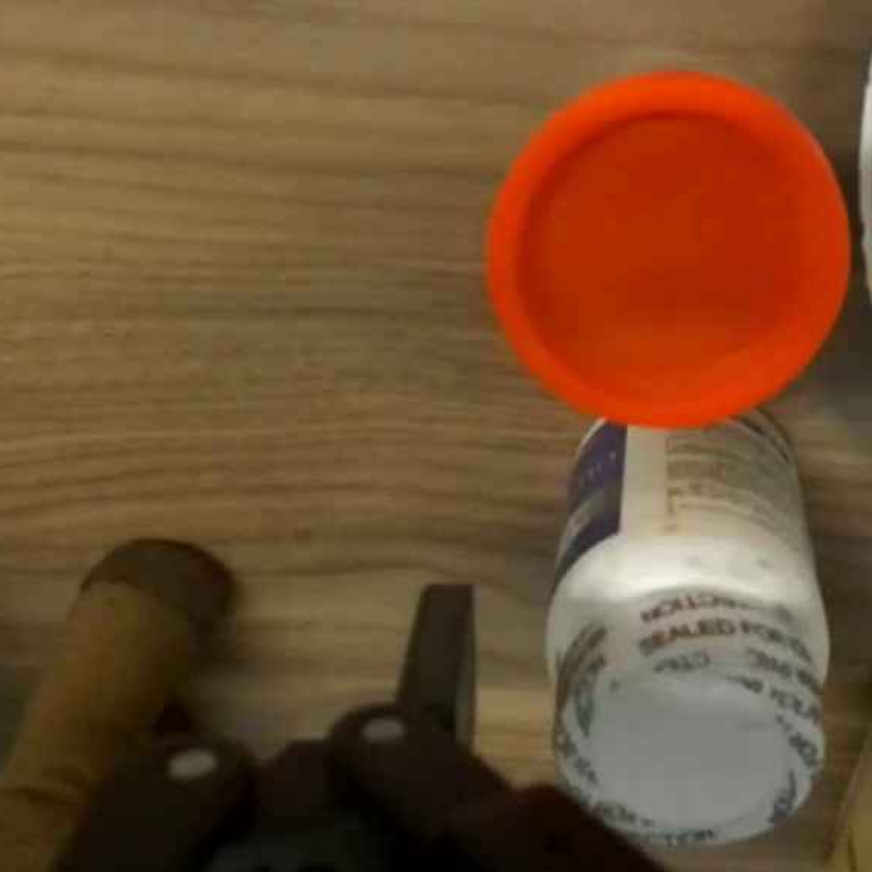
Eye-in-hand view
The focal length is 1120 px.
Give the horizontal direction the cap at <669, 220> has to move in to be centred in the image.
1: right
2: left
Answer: 2
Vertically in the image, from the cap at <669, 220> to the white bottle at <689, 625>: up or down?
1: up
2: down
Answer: 2
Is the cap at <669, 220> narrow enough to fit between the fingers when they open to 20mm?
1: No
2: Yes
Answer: 1
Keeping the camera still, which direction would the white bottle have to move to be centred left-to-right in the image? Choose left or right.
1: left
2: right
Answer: 1
